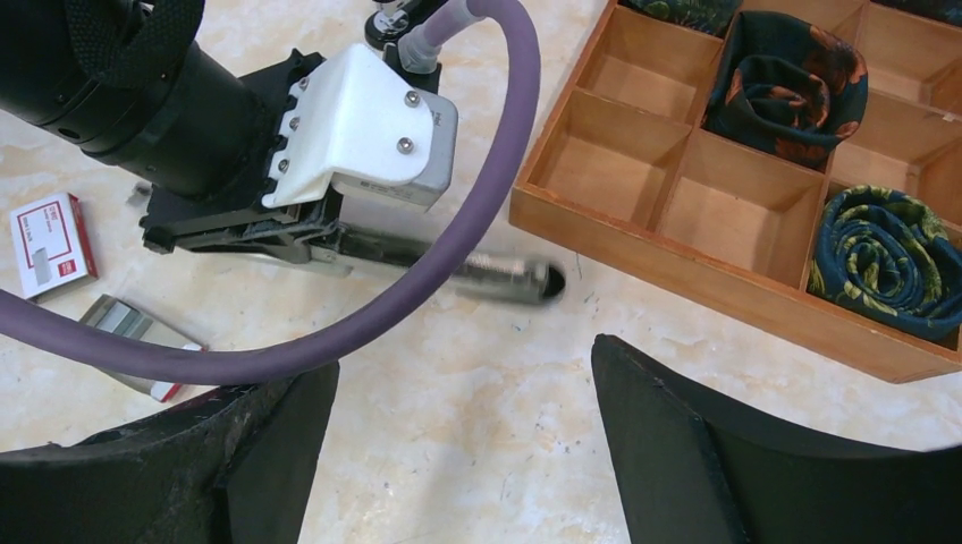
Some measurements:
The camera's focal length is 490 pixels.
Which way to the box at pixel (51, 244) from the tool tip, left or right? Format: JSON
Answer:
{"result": "left"}
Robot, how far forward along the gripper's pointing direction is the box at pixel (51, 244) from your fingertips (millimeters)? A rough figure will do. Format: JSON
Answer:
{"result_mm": 142}
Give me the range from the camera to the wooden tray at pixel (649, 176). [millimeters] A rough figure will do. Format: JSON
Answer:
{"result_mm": 351}
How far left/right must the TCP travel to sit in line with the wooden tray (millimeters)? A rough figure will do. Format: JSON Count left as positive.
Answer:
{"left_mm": -125}
